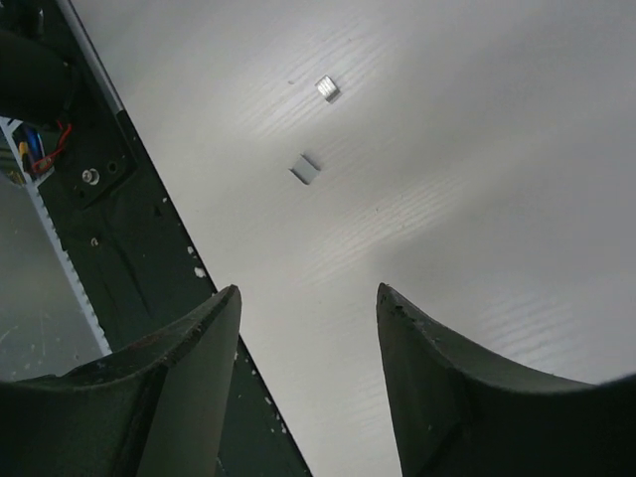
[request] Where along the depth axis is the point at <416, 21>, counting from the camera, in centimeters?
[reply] 22.7 centimeters
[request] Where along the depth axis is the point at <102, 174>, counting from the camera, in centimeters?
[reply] 30.9 centimeters
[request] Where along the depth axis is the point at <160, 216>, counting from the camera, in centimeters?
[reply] 30.2 centimeters
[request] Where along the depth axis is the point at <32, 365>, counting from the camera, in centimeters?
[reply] 36.4 centimeters
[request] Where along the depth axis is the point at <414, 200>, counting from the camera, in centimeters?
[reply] 23.5 centimeters
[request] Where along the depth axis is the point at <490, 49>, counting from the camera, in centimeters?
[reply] 21.5 centimeters
